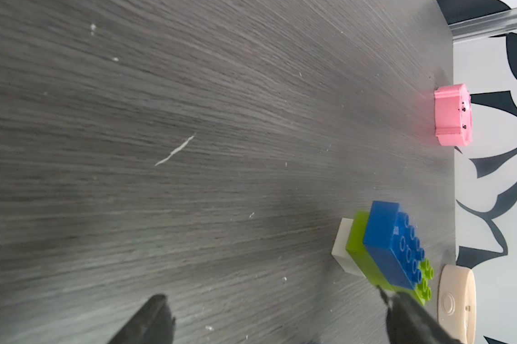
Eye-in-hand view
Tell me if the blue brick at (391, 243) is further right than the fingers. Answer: Yes.
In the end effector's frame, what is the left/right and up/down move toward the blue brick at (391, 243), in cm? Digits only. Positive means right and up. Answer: [7.5, -5.5]
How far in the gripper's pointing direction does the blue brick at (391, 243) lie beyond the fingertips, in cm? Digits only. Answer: 8.3
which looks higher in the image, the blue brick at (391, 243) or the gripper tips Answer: The blue brick at (391, 243).
